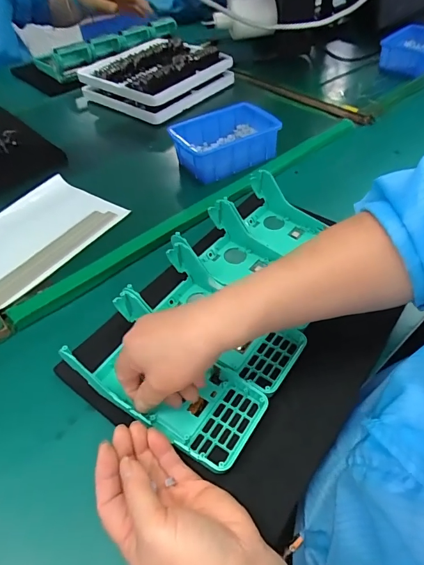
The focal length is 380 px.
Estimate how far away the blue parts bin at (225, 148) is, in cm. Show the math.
Opposite edges: (178, 160), (281, 122)
True size ~ 16.5 cm
Size in the image = sqrt((281 - 178)**2 + (160 - 122)**2) = 110 px
Depth = focal length * true size / size in the image = 380 * 16.5 / 110 = 57.0 cm
